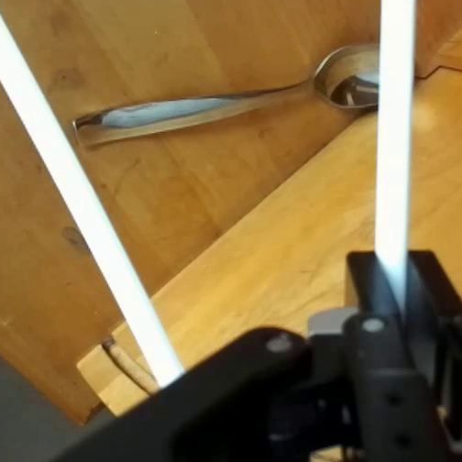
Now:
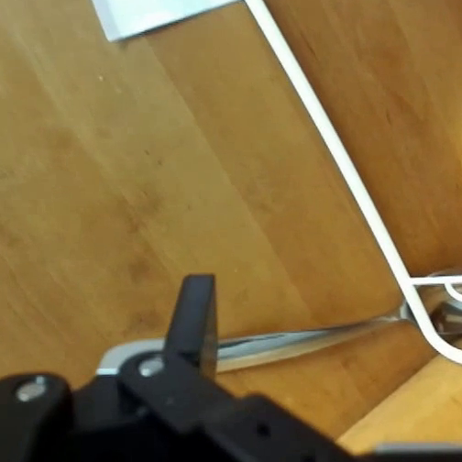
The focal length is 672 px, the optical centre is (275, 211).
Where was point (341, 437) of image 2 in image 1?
[258, 206]
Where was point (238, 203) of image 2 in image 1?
out of view
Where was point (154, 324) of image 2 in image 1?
[78, 82]
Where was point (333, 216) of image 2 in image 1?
out of view
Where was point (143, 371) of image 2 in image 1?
on the gripper
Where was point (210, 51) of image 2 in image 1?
out of view
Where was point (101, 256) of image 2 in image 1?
[19, 4]
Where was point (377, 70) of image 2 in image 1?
out of view
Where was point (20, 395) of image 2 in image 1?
on the gripper
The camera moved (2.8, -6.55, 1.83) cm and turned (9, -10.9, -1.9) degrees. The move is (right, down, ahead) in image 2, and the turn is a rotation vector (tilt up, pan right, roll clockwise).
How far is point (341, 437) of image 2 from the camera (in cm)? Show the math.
Same point in image 1: (258, 206)
Lens distortion: small
Corrected for the turn = (258, 206) rotated by (-9, 10.9, 1.9) degrees = (386, 315)
Parallax in y = 315 - 437 = -122 px
Pixels from centre = 315 - 211 = 104 px
Depth = (focal length * move down - pixels from centre * move ahead) / parallax = (672 * (-6.55) - 104 * 1.83) / (-122) = (-4401.6 - 190.32) / (-122) = -4591.92 / (-122) = 37.6 cm
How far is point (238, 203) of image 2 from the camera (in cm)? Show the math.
Same point in image 1: out of view, so can't triangulate
Estimated depth ~ 32.7 cm
